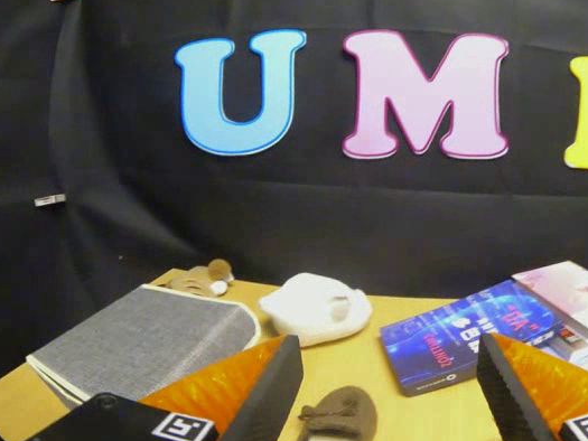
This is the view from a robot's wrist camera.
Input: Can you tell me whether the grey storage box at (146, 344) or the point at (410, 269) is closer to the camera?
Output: The grey storage box at (146, 344)
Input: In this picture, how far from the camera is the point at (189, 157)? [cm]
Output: 92.3 cm
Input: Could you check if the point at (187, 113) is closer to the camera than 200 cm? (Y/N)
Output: Y
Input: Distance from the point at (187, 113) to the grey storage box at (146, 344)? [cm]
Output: 66.3 cm
